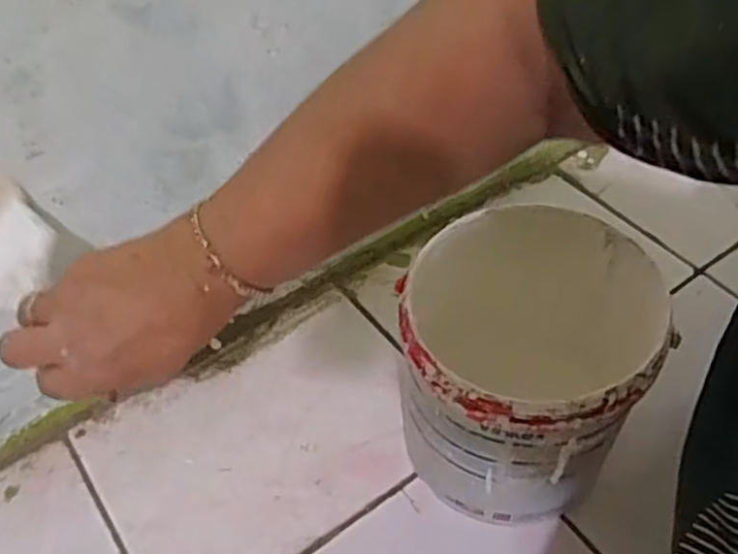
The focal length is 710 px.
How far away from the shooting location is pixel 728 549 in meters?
0.362

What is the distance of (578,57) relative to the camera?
27.0 cm

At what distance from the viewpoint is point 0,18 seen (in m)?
0.418

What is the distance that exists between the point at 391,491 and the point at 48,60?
0.410 metres

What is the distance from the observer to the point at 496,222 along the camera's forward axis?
1.789 ft

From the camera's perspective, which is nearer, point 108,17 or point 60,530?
point 108,17

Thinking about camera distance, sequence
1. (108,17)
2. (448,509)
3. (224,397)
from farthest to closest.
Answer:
(224,397) → (448,509) → (108,17)

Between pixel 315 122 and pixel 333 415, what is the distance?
365mm

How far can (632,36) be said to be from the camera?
9.80 inches

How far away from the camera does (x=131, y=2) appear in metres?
0.458

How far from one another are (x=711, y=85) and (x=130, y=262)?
11.38 inches

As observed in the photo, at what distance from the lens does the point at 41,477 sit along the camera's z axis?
2.031 ft

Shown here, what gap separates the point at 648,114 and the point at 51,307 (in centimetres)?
30.6

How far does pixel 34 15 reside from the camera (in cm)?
42.8

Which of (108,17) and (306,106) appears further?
(108,17)

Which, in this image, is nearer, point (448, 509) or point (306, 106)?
point (306, 106)

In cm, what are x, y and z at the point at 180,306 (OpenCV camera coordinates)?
(-10.1, 1.6, 37.9)

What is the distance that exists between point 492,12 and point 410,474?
16.47 inches

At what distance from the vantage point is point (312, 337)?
70.8 centimetres

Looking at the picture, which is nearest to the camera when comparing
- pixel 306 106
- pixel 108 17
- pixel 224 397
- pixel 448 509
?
pixel 306 106

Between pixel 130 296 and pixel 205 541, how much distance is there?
0.283 metres

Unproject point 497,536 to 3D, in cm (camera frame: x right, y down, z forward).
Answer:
(10.2, 20.9, 56.6)

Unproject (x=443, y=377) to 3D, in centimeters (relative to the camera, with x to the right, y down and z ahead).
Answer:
(4.7, 6.5, 44.9)
